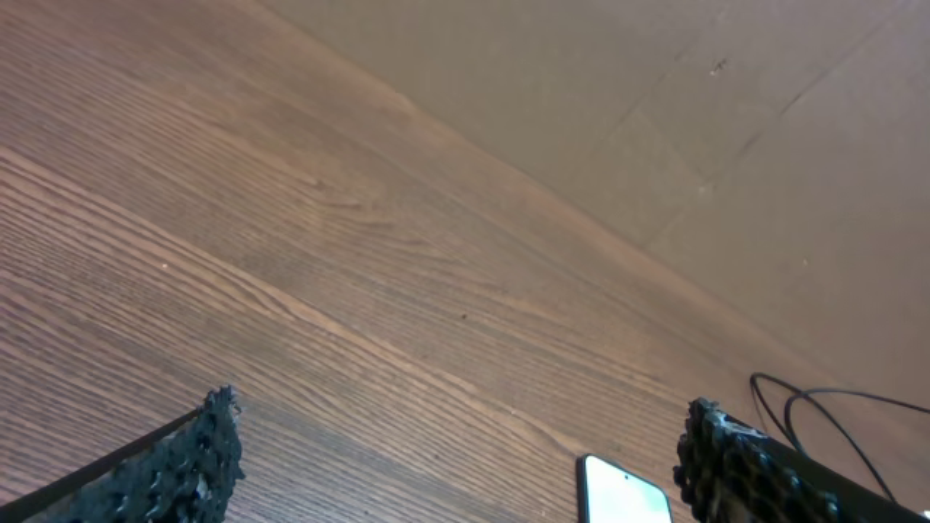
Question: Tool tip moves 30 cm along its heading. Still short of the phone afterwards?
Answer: no

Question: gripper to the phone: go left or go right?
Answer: right

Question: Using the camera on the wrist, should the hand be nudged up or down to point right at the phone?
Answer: down

